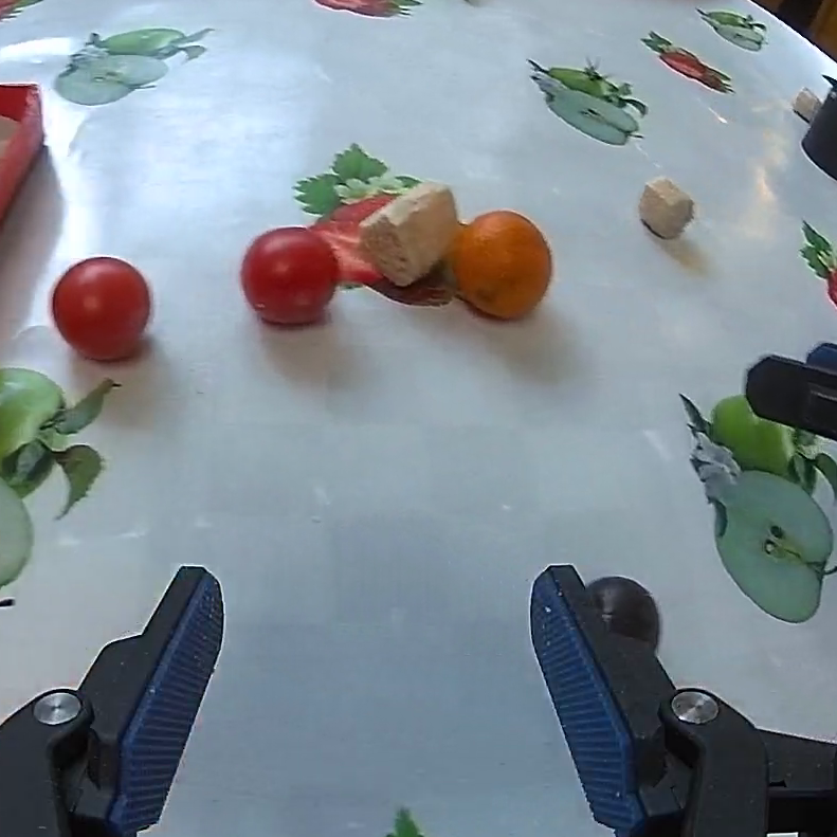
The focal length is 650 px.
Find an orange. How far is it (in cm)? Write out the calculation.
Position in the image: (498, 258)
Edge pixels: (463, 226), (538, 302)
Size in pixels = √((538 - 463)² + (302 - 226)²) = 107 px
Real size ≈ 3.6 cm
Depth = focal length × real size / size in pixels = 650 × 3.6 / 107 = 21.9 cm
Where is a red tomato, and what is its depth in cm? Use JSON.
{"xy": [98, 306], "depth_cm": 17.7}
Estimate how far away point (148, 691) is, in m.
0.079
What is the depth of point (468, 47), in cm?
36.0
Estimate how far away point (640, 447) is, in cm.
20.7
